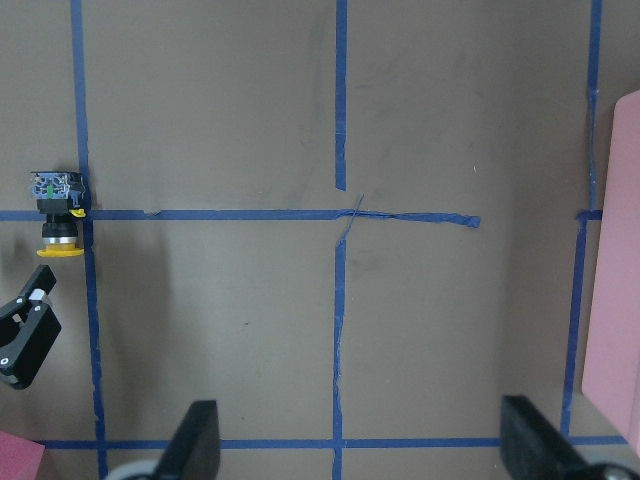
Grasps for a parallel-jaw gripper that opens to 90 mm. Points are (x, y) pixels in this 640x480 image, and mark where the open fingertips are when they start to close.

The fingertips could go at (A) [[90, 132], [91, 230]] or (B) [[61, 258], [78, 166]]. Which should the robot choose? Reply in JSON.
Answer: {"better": "B", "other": "slips"}

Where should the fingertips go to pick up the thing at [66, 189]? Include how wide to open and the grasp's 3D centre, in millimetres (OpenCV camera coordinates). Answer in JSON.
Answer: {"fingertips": [[64, 164], [72, 259]], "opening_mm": 89, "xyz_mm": [-236, -27, 433]}

